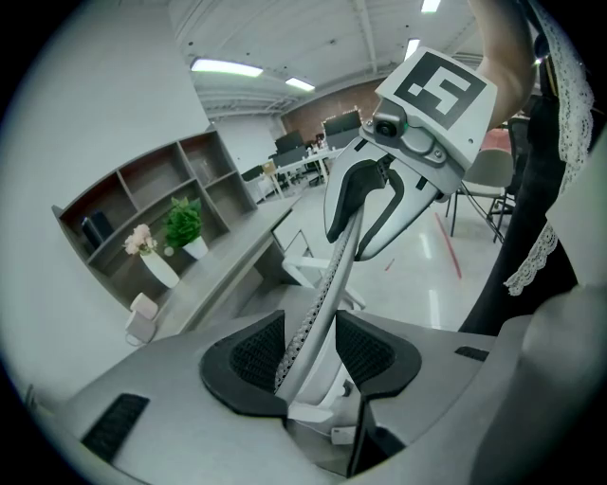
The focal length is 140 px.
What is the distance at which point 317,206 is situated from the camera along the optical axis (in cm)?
244.2

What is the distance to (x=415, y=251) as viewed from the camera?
3.312 feet

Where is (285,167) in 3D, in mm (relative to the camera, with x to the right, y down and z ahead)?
(-432, -1563, 2777)

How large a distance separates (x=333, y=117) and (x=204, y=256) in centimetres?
263.1

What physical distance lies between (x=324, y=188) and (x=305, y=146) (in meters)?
0.998

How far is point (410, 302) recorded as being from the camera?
0.748m

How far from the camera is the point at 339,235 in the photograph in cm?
15.1

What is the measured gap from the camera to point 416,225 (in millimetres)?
1216

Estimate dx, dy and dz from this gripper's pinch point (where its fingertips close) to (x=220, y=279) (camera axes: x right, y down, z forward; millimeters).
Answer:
(-282, 71, 304)

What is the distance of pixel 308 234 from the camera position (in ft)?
6.008

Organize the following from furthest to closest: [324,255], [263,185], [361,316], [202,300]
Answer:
[263,185] > [324,255] > [202,300] > [361,316]

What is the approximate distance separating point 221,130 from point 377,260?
4.658m

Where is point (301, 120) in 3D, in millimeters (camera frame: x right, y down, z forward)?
(-163, -4379, 4253)

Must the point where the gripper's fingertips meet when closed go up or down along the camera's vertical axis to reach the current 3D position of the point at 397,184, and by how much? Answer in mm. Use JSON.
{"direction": "up", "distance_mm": 111}

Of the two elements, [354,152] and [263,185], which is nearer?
[354,152]

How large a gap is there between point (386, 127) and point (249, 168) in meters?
4.591

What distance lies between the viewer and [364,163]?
129mm

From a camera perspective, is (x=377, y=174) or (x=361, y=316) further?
(x=377, y=174)

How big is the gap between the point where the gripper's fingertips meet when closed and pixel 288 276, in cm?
75.5

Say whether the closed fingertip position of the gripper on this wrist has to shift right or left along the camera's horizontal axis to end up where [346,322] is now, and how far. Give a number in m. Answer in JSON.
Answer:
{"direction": "right", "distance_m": 0.022}

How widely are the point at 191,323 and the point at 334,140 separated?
2.723 m

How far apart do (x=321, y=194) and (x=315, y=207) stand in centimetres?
61.1

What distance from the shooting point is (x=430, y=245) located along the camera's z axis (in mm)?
986

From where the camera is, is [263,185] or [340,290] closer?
[340,290]

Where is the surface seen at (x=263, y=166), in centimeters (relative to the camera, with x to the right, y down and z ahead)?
(-95.5, -170.3, 292.9)

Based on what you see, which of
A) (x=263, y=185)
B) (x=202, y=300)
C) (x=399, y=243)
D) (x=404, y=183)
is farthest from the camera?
(x=263, y=185)

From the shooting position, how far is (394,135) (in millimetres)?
105
